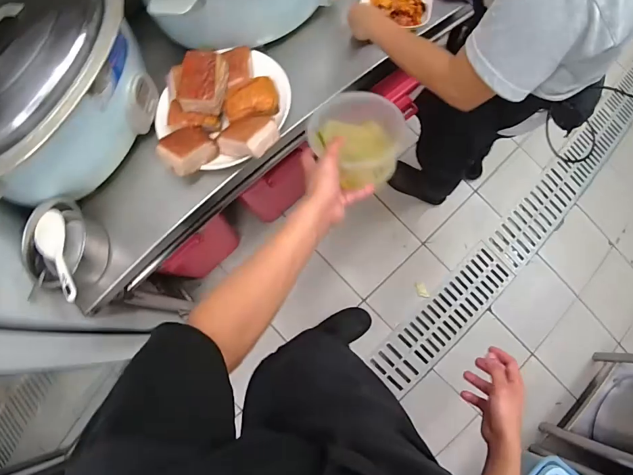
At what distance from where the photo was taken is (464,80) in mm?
550

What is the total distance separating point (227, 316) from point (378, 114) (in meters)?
0.387

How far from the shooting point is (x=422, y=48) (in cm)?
59.0

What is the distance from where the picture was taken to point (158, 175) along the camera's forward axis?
0.757 meters

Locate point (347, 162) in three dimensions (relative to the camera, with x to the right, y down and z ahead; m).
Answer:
(0.047, -0.115, 0.639)

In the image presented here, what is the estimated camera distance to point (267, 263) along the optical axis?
46.0 cm

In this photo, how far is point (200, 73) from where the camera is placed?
64.8 cm

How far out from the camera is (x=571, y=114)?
0.663 metres

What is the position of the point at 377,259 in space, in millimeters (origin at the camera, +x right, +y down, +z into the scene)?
(219, 80, 1505)

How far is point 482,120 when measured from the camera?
2.471 feet

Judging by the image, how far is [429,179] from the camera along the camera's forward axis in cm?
112.6

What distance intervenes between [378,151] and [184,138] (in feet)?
1.092

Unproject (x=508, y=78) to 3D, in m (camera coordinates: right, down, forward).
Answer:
(0.244, -0.204, 0.471)

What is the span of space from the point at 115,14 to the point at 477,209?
1381mm

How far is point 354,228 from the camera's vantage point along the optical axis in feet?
4.960
